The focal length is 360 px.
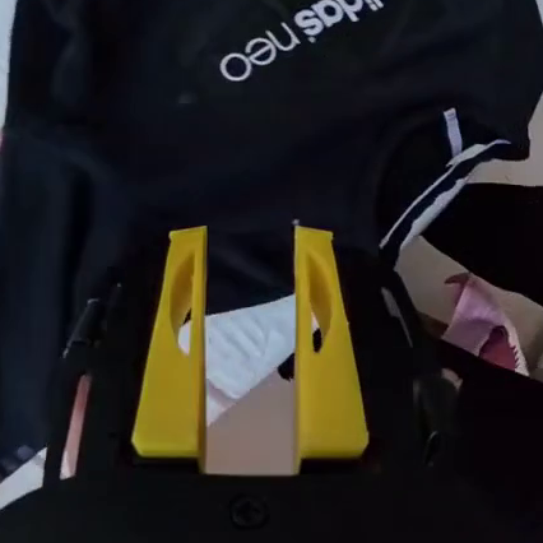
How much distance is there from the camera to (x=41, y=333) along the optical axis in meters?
0.231

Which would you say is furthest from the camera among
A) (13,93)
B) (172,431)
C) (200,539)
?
(13,93)

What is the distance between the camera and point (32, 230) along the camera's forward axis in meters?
0.219

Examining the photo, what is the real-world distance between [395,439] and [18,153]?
0.891 feet

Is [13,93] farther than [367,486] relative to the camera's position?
Yes

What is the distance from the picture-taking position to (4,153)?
0.659 ft

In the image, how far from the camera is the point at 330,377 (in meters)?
0.079

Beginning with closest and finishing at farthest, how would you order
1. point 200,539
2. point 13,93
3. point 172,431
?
point 200,539, point 172,431, point 13,93

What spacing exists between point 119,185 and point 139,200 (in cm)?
1.8

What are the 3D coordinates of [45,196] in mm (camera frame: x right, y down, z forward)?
(-159, -50, 216)

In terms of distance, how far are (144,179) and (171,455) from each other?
8.01 inches

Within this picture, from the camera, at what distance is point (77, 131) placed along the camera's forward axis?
0.701ft

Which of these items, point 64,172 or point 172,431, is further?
point 64,172

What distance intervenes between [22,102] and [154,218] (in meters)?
0.134

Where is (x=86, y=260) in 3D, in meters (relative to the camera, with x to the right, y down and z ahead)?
(-0.131, -0.006, 0.233)

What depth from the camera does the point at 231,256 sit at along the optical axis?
0.253 meters

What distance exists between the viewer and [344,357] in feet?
0.273

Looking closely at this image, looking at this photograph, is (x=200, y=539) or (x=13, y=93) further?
(x=13, y=93)

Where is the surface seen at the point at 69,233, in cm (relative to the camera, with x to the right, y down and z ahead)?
(-14.1, -2.4, 22.4)

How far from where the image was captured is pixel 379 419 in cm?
7.1

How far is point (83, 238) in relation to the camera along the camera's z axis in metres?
0.231

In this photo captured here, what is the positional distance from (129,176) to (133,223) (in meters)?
0.033

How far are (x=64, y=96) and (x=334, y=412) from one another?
258mm
